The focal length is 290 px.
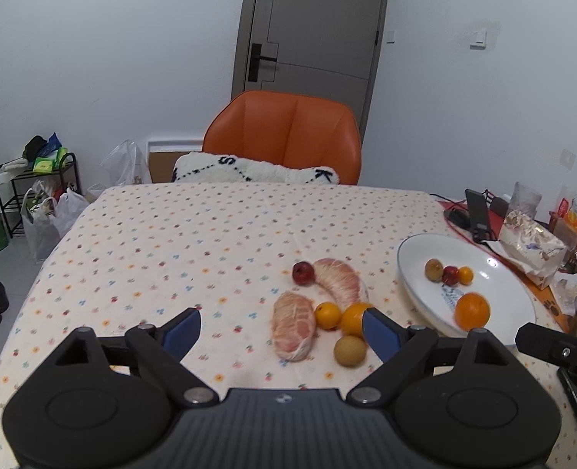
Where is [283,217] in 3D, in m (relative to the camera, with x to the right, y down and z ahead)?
(-0.008, -0.026, 0.432)

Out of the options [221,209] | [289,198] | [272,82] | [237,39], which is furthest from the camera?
[272,82]

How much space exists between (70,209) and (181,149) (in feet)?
2.378

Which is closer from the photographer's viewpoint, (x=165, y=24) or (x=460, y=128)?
(x=460, y=128)

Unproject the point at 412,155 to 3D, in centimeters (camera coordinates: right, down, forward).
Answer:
(65.2, -41.9, 135.8)

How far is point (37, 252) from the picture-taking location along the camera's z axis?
1166mm

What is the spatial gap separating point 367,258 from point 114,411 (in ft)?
1.156

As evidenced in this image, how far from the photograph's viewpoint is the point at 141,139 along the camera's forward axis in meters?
1.494

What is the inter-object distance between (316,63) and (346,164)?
44.12 inches

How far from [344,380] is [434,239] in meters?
0.250

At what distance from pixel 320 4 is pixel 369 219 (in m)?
1.580

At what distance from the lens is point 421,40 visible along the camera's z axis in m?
1.128

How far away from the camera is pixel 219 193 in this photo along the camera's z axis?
47.9 centimetres

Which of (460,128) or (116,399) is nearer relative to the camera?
(116,399)

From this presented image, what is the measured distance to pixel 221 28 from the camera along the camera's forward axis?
1.267 meters

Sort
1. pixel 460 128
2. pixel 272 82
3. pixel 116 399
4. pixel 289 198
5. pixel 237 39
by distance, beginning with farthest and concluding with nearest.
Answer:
pixel 272 82
pixel 237 39
pixel 460 128
pixel 289 198
pixel 116 399

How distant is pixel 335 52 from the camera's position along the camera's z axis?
58.19 inches

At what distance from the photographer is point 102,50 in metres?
1.117

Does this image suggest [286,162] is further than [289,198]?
Yes

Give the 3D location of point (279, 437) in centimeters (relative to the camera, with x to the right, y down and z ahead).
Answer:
(-0.2, 3.9, 4.5)

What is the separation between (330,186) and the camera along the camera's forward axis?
0.580 m

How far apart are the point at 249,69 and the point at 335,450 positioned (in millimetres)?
1724

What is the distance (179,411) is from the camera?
0.172 ft
